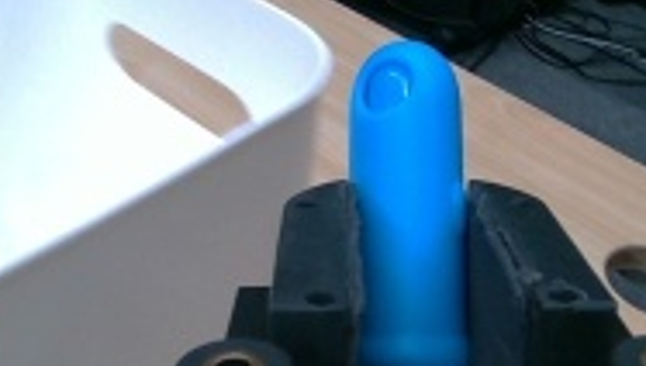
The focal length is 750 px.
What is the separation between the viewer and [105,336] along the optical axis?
6.82 inches

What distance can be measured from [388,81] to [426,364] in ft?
0.13

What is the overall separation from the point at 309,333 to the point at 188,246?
0.369ft

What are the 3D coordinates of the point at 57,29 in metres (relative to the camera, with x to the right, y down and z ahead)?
(-0.107, -0.062, 0.305)

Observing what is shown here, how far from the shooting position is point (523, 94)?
5.768 feet

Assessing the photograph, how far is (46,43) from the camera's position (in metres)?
0.31

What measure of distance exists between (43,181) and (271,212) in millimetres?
178

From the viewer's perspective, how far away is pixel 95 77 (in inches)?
12.15

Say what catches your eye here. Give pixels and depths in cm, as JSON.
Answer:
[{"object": "blue cap", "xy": [409, 208], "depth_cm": 9.5}]

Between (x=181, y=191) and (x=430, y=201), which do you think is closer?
(x=430, y=201)

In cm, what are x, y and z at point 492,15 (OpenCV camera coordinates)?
(40.5, -39.9, 178.0)

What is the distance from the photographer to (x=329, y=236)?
8.6cm

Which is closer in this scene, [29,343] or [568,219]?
[29,343]

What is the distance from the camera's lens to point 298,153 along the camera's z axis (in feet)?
0.65

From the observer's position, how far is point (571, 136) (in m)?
0.46

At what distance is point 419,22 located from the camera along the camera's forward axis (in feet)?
5.81

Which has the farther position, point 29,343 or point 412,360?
point 29,343

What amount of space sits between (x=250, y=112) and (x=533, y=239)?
17.8 centimetres
